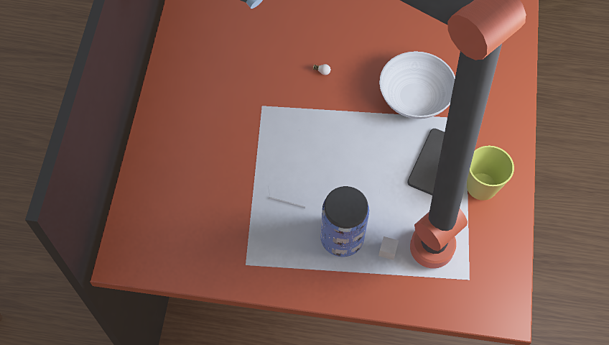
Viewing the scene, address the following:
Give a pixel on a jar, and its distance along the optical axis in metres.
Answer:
[344, 221], 1.534 metres

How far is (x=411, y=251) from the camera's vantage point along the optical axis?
5.455 feet

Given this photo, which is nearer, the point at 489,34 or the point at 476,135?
the point at 489,34

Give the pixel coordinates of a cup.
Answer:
(489, 172)

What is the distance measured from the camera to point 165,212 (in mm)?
1706

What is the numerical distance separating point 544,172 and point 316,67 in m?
1.172

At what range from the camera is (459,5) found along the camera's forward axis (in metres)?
1.065

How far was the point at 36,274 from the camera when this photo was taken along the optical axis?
8.384ft

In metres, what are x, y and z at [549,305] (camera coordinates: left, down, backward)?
(-0.726, 0.392, -2.528)

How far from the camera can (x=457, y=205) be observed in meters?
1.460

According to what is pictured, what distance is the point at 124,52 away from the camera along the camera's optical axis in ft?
5.671

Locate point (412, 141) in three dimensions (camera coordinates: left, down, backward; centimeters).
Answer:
(-22.6, -6.4, -178.2)

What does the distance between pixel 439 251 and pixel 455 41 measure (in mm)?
628

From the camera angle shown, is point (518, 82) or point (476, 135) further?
point (518, 82)

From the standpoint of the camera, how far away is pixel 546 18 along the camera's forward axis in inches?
117.96

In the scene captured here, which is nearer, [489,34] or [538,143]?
[489,34]

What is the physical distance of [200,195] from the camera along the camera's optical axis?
67.82 inches

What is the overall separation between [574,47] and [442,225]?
1.668 metres

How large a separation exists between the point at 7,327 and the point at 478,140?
150.3 cm
